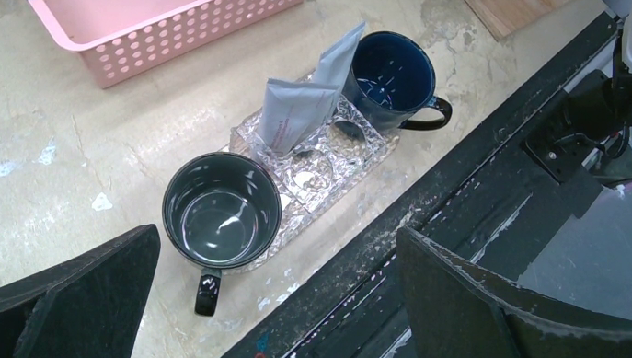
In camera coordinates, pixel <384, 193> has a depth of 44.4 cm.
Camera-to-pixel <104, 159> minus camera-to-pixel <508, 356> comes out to 29.9 cm.
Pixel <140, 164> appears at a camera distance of 38.1 cm.
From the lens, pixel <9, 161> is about 34.9 cm away.
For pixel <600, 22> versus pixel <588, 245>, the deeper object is pixel <600, 22>.
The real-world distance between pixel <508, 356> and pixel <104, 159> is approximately 38.6 cm.
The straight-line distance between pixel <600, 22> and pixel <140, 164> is 70.7 cm.
